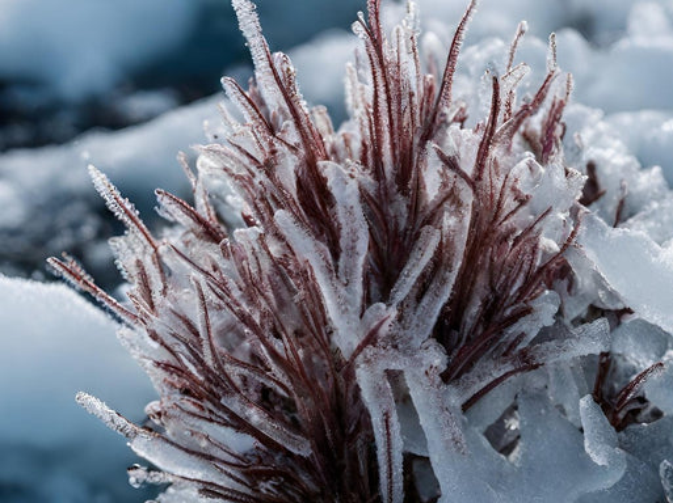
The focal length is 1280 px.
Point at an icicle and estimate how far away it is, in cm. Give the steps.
Position in the image: (108, 415)
Endpoints: (78, 394), (138, 435)
Size in pixels = sqrt((138 - 78)^2 + (435 - 394)^2) = 73 px
Actual size ≈ 2.0 cm
Depth = focal length * actual size / size in pixels = 1280 * 2.0 / 73 = 35.1 cm
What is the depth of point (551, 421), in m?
0.355
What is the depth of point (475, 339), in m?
0.347
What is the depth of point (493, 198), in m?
0.344
